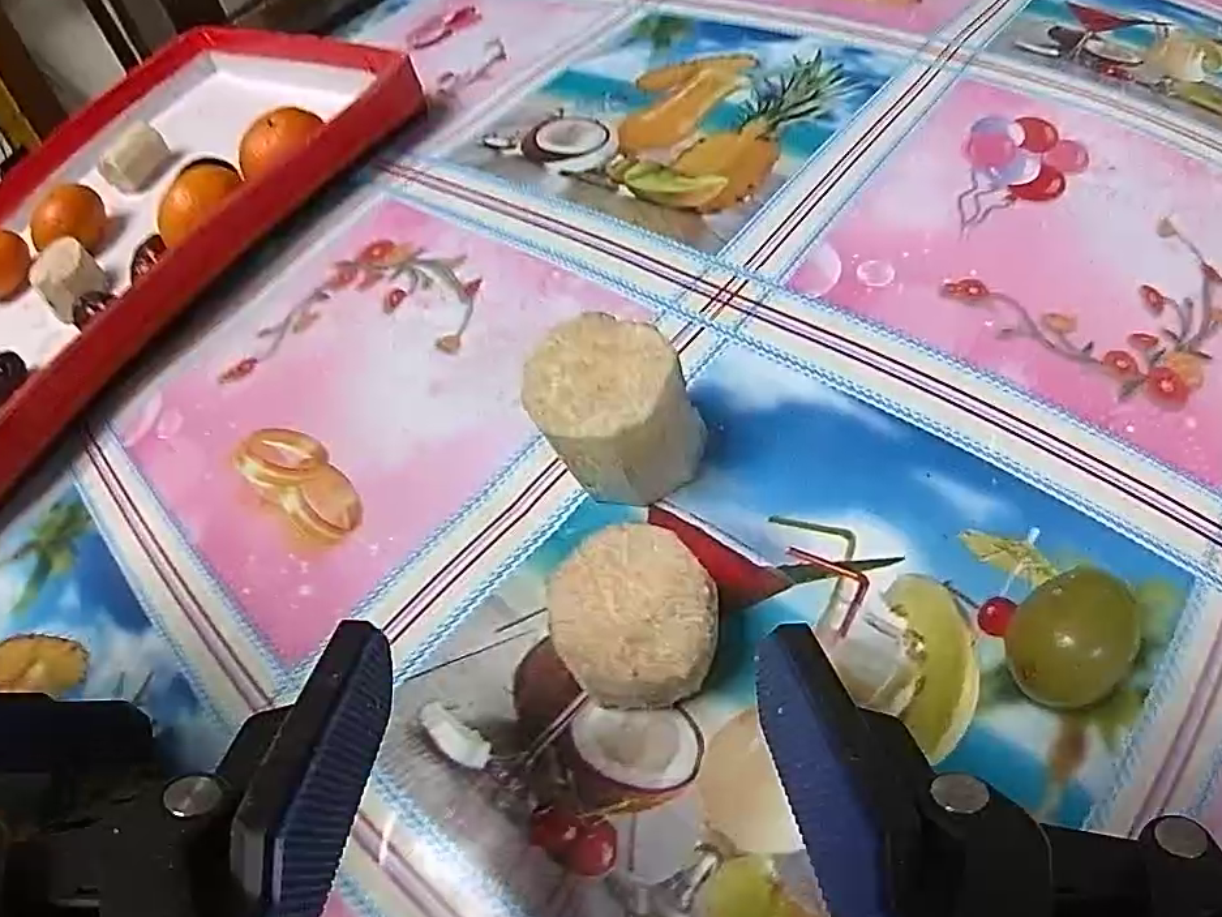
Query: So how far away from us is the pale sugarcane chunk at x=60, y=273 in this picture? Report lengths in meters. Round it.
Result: about 0.26m
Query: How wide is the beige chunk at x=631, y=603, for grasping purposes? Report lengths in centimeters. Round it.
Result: about 3cm
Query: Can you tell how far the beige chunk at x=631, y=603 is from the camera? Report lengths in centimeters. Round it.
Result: about 13cm
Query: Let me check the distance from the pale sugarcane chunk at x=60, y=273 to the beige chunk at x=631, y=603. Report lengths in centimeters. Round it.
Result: about 26cm
